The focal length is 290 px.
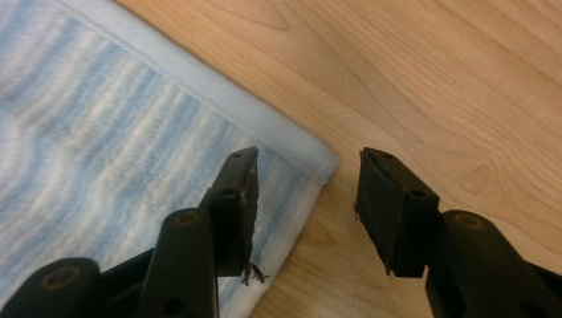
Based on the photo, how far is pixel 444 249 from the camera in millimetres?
65

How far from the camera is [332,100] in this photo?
0.12 m

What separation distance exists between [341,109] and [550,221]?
0.11m

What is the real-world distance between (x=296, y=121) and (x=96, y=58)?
8.6cm

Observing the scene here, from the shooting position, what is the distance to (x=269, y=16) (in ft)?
0.40

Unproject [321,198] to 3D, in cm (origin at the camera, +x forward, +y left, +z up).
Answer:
(12.5, -1.8, -1.7)

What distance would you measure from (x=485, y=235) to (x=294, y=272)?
3.14 inches

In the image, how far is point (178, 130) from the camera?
0.393 ft

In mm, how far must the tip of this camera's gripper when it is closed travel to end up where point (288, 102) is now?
32

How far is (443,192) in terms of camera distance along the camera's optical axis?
12.8 centimetres

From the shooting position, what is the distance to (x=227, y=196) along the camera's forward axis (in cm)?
7.1

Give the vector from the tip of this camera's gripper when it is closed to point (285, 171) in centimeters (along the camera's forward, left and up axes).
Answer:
(1.1, 0.7, 0.1)

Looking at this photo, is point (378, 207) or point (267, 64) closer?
point (378, 207)

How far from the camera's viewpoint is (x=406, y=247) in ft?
0.24

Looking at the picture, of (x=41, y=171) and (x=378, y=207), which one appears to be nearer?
(x=378, y=207)

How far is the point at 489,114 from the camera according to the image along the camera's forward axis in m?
0.13

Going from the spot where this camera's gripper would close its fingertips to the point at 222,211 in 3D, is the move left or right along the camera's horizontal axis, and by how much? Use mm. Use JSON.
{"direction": "left", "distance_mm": 23}

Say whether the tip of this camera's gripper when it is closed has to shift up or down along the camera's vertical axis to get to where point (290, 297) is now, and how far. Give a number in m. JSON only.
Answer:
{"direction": "down", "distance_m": 0.054}

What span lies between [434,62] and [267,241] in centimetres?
10.7

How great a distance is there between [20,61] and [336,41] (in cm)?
12.9

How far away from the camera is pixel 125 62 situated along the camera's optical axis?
118 millimetres

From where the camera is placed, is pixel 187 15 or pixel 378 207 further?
pixel 187 15

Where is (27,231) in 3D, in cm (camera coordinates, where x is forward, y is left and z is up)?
(11.7, 10.4, -3.0)

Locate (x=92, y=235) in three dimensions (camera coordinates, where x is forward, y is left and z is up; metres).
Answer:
(0.119, 0.078, -0.032)

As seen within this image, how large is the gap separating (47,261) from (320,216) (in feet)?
0.38
